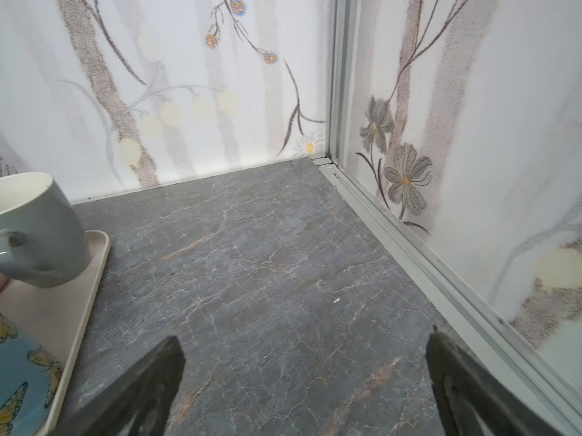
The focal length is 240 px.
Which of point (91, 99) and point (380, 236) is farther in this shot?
point (91, 99)

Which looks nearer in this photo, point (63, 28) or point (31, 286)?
point (31, 286)

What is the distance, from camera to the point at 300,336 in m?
0.240

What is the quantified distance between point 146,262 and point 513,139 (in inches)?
16.77

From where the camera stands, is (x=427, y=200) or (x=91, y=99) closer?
(x=427, y=200)

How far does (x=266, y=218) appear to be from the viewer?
371mm

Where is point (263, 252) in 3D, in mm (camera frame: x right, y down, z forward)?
(-34, 41, 321)

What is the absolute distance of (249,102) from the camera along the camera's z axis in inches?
18.52

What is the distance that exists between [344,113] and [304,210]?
0.240m

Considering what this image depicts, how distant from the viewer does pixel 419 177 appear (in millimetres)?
353

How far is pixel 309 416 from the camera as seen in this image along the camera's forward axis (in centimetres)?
19.4

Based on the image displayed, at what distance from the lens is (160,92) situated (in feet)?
1.375

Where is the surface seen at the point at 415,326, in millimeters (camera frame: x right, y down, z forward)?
(123, 99, 239)

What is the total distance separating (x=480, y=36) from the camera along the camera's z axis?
0.232 meters

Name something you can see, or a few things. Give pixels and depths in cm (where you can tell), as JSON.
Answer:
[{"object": "cream mug", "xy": [20, 226], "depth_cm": 23.5}, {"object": "aluminium rail", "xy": [417, 256]}]

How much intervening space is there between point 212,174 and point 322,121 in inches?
10.23

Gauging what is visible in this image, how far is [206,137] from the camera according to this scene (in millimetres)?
478

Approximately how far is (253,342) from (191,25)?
1.429 feet
